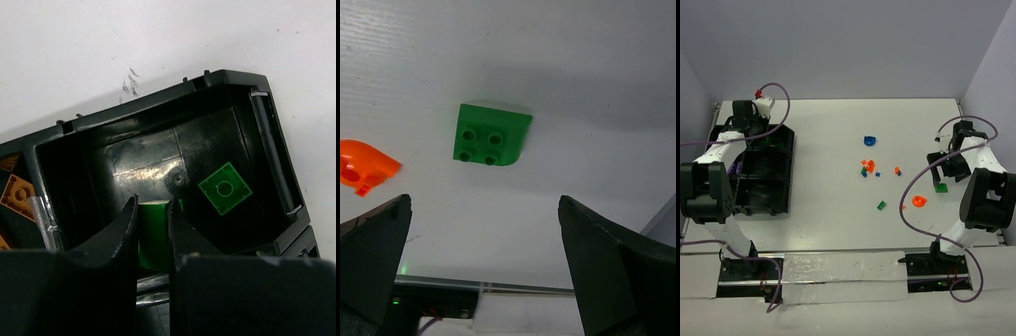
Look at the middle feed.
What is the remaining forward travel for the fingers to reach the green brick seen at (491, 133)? 3.9 cm
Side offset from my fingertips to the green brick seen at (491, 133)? 0.4 cm to the right
